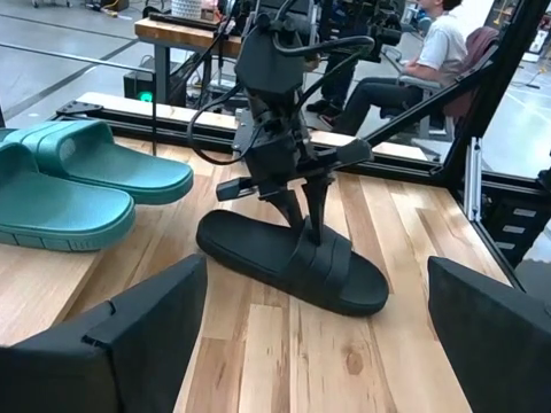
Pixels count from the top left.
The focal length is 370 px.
* **the teal slide at pixel <78, 155> depth from viewpoint:** 44.2 cm
* **the teal slide at pixel <78, 155> left/right of gripper:** left
